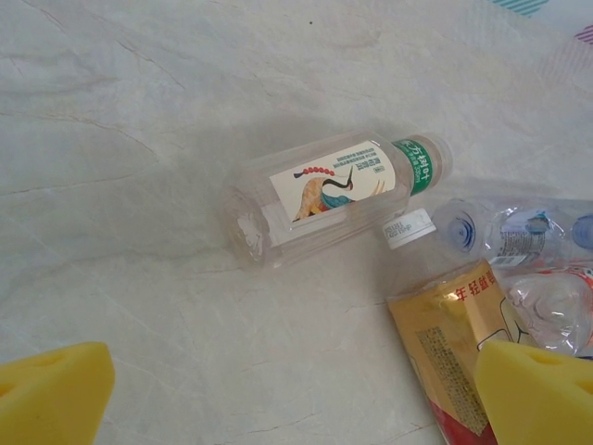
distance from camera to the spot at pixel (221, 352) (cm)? 20.0 cm
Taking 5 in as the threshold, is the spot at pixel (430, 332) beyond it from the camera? yes
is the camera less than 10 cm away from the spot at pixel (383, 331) no
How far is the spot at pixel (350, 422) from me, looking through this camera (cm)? 21.3 cm
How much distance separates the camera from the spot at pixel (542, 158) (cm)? 37.1 cm
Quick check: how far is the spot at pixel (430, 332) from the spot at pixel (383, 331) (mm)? 43 mm
